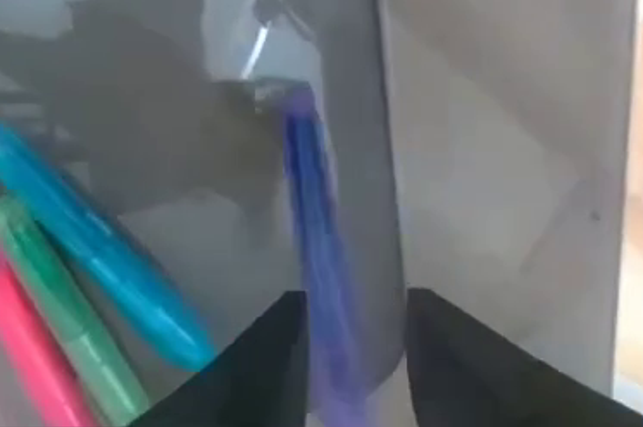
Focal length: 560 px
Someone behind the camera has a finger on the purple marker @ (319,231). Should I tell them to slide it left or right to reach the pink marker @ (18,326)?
left
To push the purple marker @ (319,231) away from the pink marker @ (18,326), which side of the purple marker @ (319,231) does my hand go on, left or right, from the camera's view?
left
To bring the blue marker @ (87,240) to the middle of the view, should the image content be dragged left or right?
right
